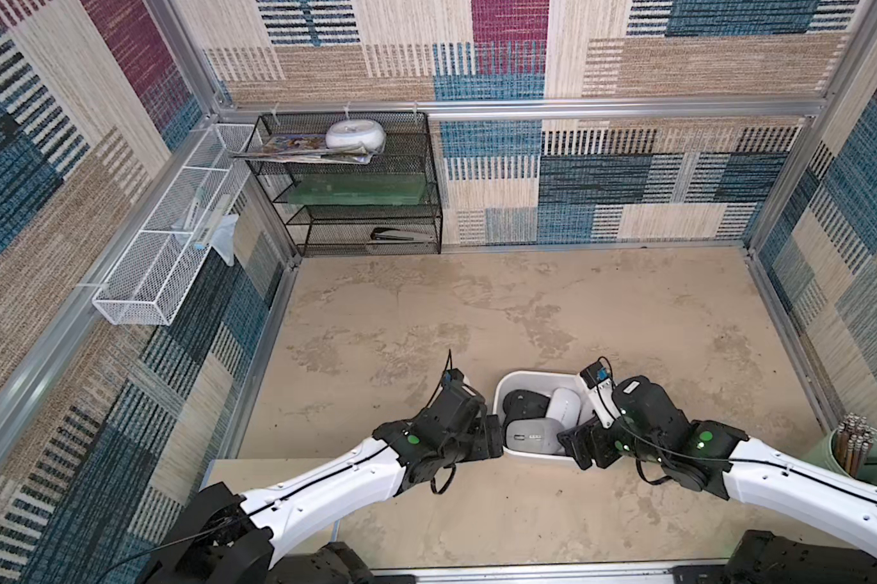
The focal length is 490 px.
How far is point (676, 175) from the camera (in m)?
1.118
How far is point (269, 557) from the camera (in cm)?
42.7
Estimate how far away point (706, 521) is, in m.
0.824
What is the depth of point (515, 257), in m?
1.210
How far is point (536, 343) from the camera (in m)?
1.047
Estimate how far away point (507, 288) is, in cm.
115.1
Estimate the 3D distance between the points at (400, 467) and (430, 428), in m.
0.093
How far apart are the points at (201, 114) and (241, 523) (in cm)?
80.6
